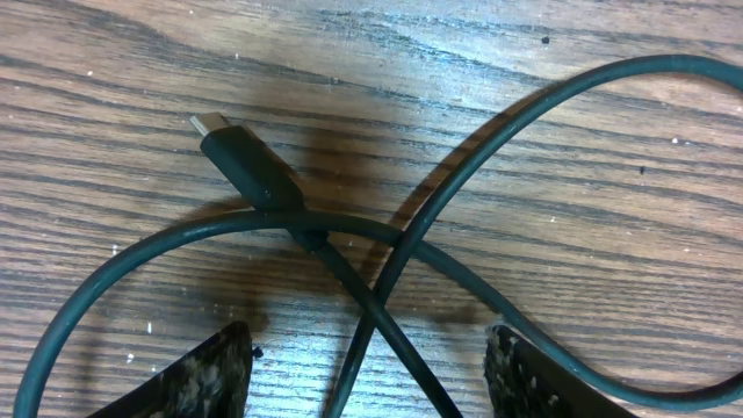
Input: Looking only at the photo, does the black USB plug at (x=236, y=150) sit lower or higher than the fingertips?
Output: higher
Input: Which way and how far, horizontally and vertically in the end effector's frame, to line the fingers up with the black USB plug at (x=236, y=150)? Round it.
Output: left by 0.03 meters, then up by 0.05 meters
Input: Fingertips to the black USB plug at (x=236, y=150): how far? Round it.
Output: 0.06 meters
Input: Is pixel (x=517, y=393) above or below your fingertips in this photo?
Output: below
